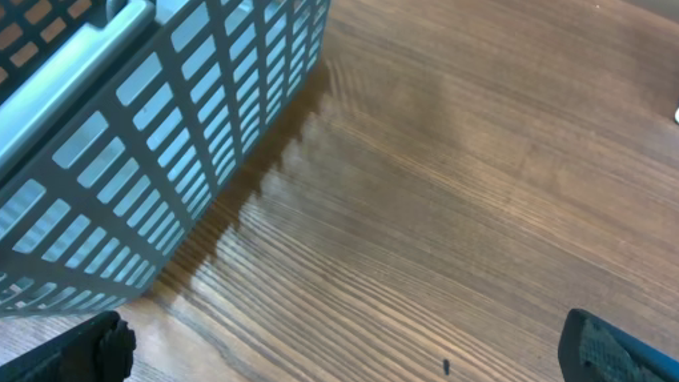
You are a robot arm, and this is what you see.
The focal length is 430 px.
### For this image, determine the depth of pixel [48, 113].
It's 13.5 centimetres away.

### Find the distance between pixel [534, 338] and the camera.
About 38.9 centimetres from the camera.

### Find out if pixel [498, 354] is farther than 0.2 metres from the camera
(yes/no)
yes

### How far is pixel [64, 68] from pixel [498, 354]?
That's roughly 38.2 centimetres.

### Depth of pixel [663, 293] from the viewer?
Estimated at 41.4 centimetres.

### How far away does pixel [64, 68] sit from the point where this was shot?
I'd estimate 13.9 centimetres.

